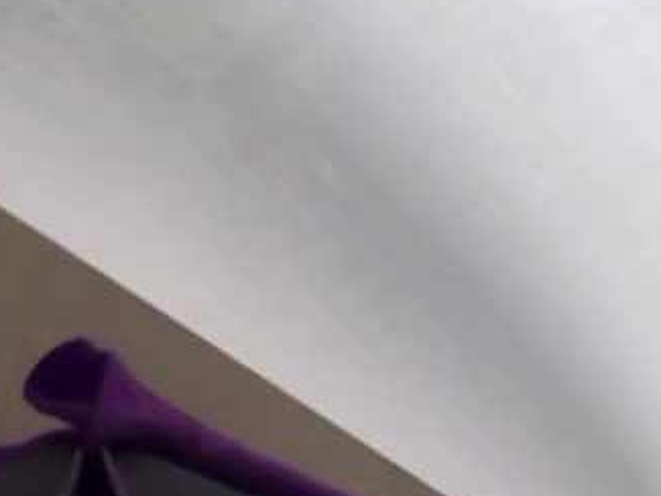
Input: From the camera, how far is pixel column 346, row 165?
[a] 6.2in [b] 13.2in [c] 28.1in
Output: [b]
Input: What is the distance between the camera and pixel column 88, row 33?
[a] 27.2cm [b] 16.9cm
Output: [a]
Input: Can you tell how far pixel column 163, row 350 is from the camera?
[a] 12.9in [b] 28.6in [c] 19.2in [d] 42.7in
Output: [a]
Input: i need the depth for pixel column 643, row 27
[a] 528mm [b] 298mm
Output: [b]
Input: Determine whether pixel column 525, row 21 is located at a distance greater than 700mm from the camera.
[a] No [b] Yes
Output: [a]
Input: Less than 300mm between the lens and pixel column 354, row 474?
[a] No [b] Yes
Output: [a]
